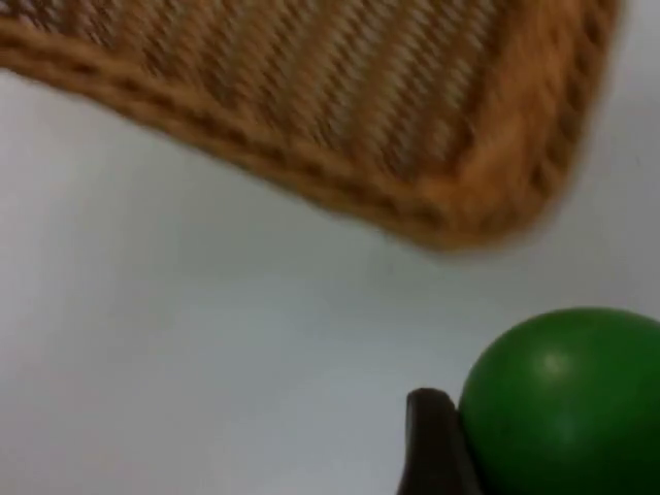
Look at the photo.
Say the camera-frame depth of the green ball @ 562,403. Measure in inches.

Approximately 3.5 inches.

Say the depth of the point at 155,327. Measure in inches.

Approximately 14.7 inches.

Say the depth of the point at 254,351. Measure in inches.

Approximately 14.5 inches.

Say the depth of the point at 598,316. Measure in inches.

Approximately 3.9 inches.

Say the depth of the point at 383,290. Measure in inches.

Approximately 14.8 inches.

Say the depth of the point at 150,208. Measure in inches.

Approximately 15.3 inches.

